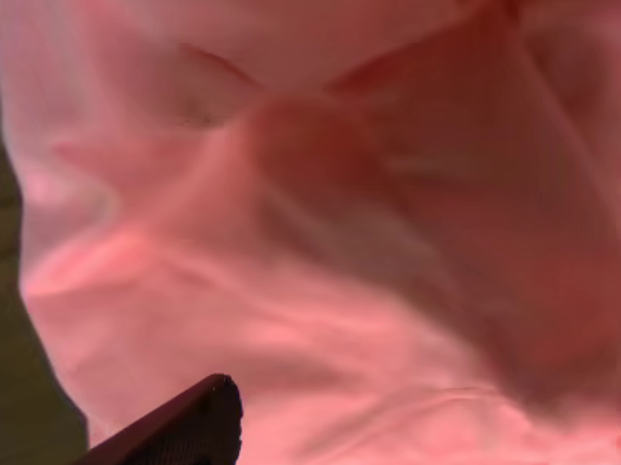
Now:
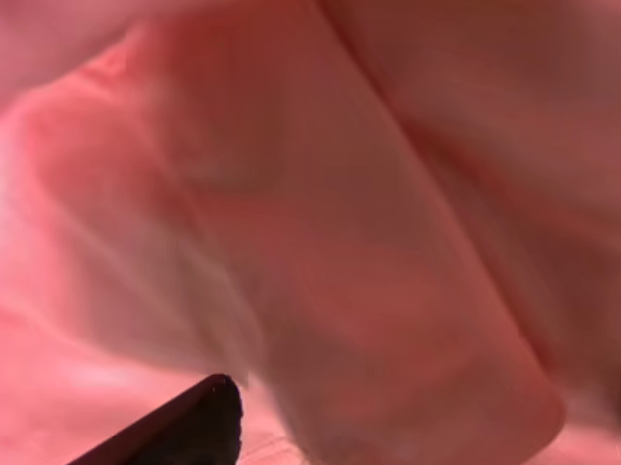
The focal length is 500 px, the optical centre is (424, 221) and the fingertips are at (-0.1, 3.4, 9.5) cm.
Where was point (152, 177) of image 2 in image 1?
[369, 166]
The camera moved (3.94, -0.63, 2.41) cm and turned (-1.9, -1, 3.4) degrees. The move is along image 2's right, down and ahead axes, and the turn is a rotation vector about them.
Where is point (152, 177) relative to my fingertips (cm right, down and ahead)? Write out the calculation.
Same point in image 1: (369, 166)
Lens distortion: small
With the camera's turn undone = (369, 166) rotated by (1.9, 1, -3.4) degrees = (374, 152)
Parallax in x = 374 - 152 = 222 px
Pixels from centre = 374 - 424 = -50 px
Depth = (focal length · move right - pixels from centre · move ahead) / parallax = (500 · 3.94 - (-50) · 2.41) / 222 = (1970 - (-120.5)) / 222 = 2090.5 / 222 = 9.4 cm
Right of the camera = (x - centre x) · depth / focal length = (152 - 424) · 9.4 / 500 = -5.1 cm
Down from the camera = (y - centre y) · depth / focal length = (177 - 221) · 9.4 / 500 = -0.8 cm
From the fingertips = (right, down, depth) - fingertips = (-5.1, -0.8, 9.4) - (-0.1, 3.4, 9.5) = (-5.0, -4.2, -0.1) cm
Between the fingers? no
